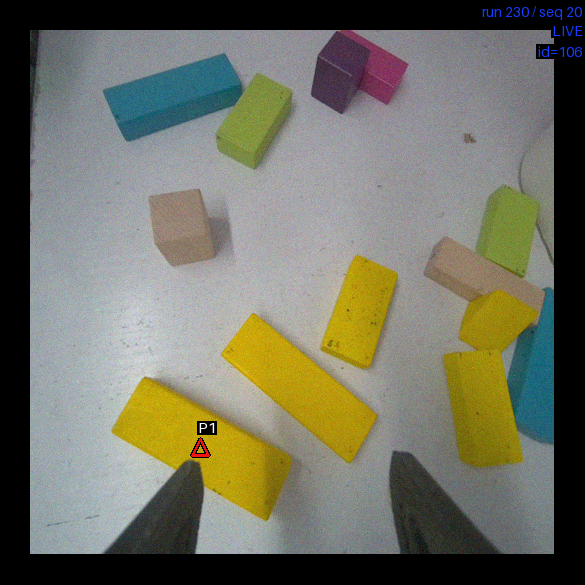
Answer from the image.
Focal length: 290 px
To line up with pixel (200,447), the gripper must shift left.
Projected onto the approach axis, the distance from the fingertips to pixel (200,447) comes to 4.1 cm.
